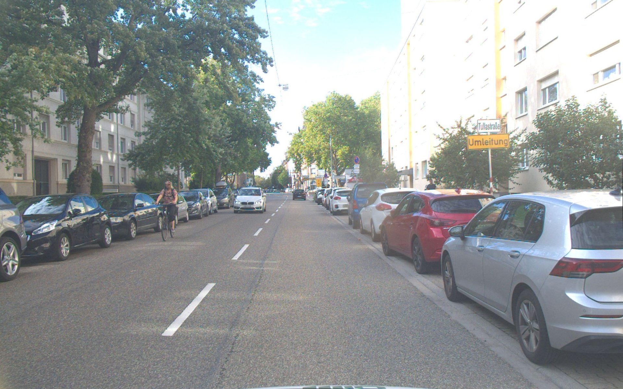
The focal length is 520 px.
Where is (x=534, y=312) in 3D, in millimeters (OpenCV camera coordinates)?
(1962, 1041, 4705)

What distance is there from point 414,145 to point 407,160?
15.2 feet

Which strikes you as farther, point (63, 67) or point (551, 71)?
point (551, 71)

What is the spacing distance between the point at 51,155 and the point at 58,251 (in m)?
31.5

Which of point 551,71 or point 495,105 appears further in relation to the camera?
point 495,105

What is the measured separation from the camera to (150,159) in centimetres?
4322

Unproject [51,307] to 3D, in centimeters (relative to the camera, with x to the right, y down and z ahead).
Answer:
(-344, 144, 679)

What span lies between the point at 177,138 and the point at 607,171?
104 feet

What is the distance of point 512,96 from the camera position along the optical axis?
96.6 feet

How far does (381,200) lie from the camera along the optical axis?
15019 mm

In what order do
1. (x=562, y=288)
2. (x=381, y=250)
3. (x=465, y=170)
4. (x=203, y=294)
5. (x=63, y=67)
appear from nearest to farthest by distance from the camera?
(x=562, y=288), (x=203, y=294), (x=381, y=250), (x=63, y=67), (x=465, y=170)

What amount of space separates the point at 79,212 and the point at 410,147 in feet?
138

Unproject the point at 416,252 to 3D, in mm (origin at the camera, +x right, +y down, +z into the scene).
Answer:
(1884, 1100, 9888)

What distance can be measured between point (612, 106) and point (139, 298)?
1816 cm

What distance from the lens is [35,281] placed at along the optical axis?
9.15 metres

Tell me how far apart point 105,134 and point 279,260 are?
44.4 meters

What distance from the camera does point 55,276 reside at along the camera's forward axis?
379 inches

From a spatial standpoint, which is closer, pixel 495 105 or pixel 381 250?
pixel 381 250

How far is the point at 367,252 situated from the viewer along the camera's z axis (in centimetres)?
1274

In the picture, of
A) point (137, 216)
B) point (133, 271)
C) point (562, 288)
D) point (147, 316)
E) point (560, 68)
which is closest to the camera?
point (562, 288)

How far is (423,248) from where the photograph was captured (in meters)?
9.31

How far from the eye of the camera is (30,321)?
240 inches

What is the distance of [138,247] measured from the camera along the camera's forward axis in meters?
14.0
